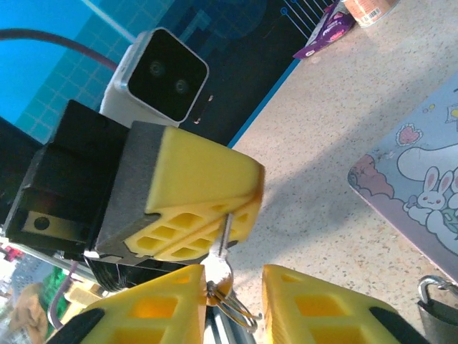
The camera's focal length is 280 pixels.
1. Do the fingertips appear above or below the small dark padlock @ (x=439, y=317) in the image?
above
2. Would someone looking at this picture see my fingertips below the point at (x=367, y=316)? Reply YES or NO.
NO
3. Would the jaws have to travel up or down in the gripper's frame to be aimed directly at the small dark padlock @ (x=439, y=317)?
down
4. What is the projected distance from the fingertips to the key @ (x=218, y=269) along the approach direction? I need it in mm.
approx. 7 mm
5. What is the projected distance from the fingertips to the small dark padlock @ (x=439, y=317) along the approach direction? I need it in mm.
approx. 37 mm
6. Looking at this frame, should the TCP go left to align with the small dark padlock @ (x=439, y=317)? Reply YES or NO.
NO
